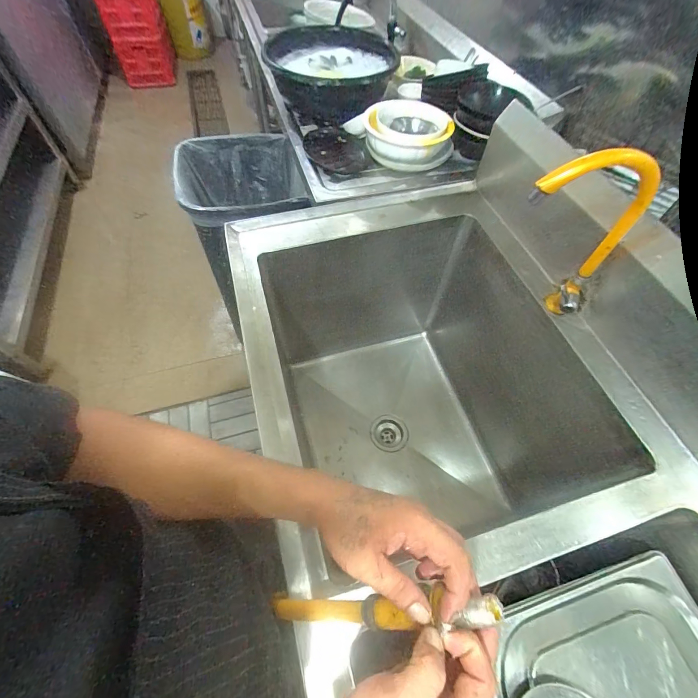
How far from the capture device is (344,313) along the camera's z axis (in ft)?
3.604

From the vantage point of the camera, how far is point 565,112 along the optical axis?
2.730 ft

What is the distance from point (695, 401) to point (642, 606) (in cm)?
31.6

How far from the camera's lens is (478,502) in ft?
3.324

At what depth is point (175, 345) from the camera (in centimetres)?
168.3

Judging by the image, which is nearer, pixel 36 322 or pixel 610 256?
pixel 610 256

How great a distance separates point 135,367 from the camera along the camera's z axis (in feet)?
5.218

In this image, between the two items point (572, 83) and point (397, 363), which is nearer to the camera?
point (572, 83)

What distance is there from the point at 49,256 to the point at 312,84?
1.585 metres

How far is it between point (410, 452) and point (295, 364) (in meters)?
0.502

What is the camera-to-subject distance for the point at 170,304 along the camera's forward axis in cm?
182.3

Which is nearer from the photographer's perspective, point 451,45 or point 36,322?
point 451,45

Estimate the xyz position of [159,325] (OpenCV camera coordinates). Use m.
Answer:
(-0.949, -0.118, 1.723)

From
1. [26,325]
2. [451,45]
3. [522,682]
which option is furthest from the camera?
[26,325]

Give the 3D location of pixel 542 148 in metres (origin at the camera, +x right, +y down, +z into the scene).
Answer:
(0.445, -0.462, 0.791)

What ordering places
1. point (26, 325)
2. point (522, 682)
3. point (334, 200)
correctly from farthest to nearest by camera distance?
point (26, 325) → point (334, 200) → point (522, 682)

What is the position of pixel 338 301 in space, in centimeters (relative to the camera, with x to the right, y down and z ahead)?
(-3.2, -14.3, 103.5)

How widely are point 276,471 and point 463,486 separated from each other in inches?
34.43

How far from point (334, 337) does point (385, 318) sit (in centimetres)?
18.5

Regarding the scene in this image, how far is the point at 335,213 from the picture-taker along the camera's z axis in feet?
2.735

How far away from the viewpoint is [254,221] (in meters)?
0.815

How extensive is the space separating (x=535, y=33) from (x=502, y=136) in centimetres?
32.8

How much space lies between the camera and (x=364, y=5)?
145.3cm
